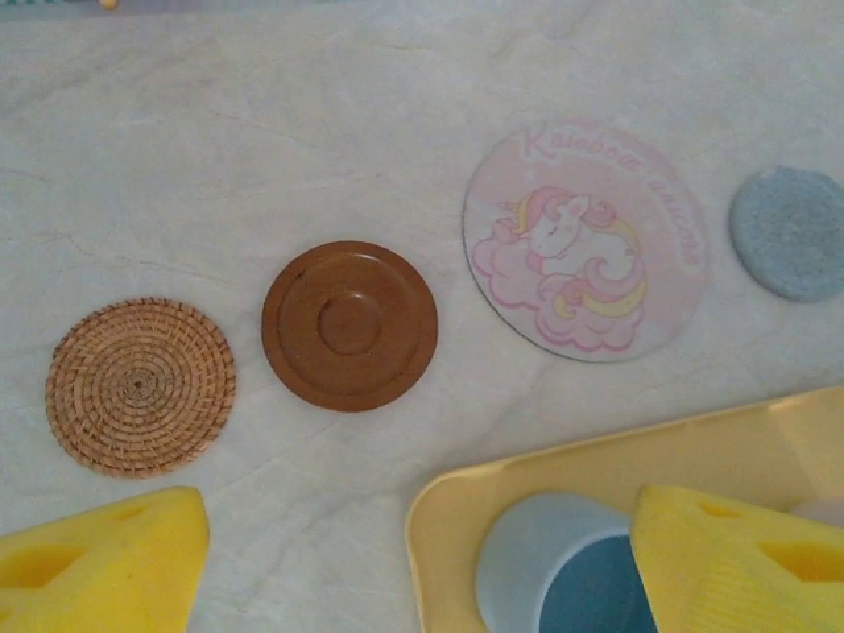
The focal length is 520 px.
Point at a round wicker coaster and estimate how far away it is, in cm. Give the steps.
Position in the image: (141, 372)
Edges: (46, 388), (235, 388)
Size in the image = 235 − 46 = 189 px
Actual size ≈ 10.8 cm
Distance from the camera = focal length × actual size / size in the image = 520 × 10.8 / 189 = 29.7 cm
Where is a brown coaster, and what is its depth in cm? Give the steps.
Position in the image: (350, 310)
Edges: (263, 326), (437, 326)
Size in the image = 437 − 263 = 174 px
Actual size ≈ 10.8 cm
Distance from the camera = focal length × actual size / size in the image = 520 × 10.8 / 174 = 32.3 cm
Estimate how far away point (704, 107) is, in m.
0.40
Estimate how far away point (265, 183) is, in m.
0.35
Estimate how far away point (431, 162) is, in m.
0.36
